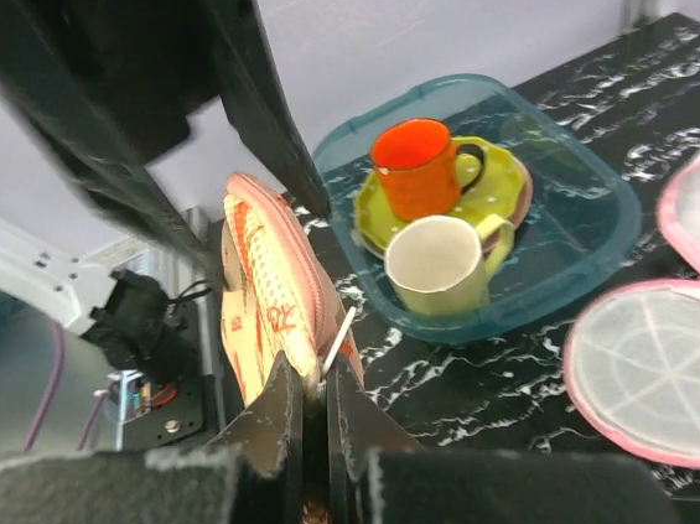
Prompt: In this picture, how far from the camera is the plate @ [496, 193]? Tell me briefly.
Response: The plate @ [496, 193] is at a depth of 0.547 m.

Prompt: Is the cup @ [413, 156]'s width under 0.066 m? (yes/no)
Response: No.

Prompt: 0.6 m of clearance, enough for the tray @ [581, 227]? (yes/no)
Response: Yes.

